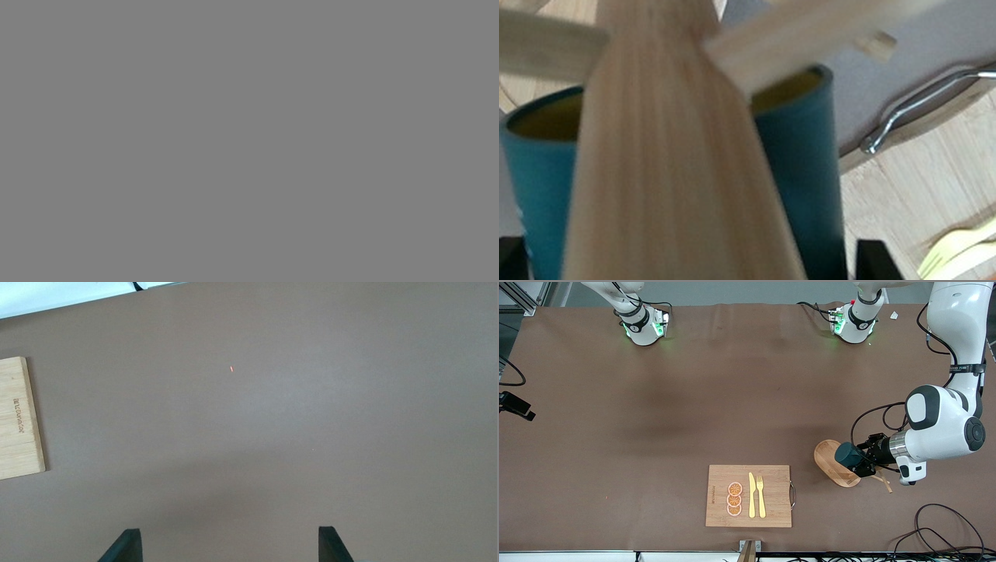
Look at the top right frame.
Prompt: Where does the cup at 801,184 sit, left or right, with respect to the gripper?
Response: Right.

